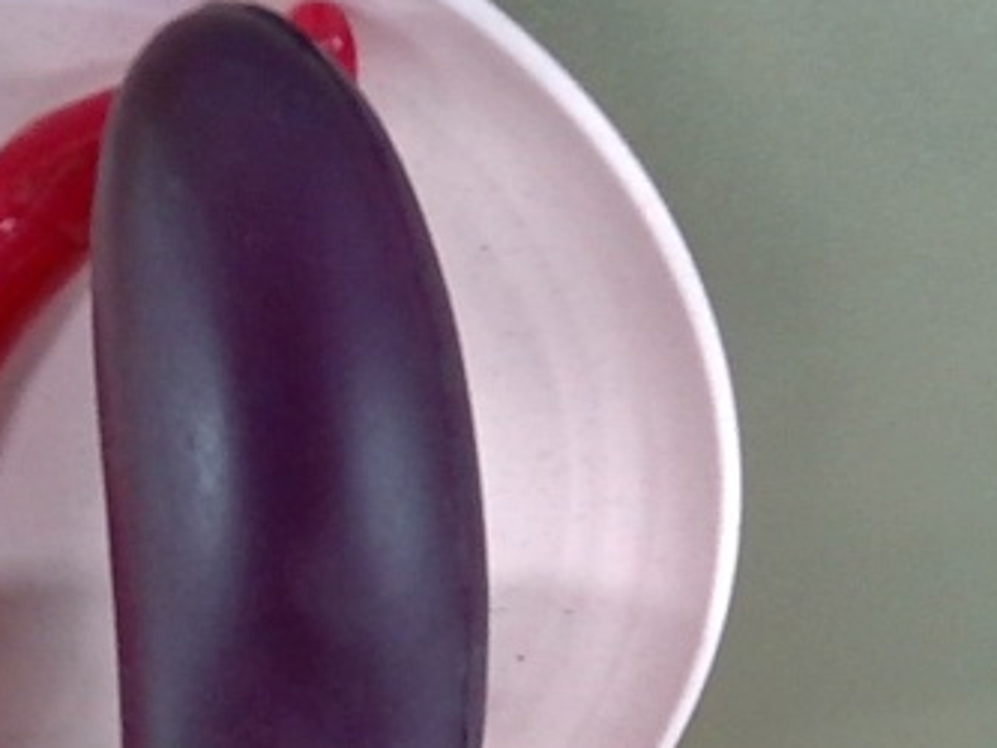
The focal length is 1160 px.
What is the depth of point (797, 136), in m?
0.170
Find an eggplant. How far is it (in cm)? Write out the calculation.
Location: (294, 507)
Endpoints: (115, 613), (487, 604)
Apparent span = √((487 - 115)² + (613 - 604)²) = 372 px
Actual span ≈ 3.5 cm
Distance from the camera = focal length · actual span / apparent span = 1160 · 3.5 / 372 = 10.9 cm
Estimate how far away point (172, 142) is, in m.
0.100
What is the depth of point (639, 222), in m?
0.151
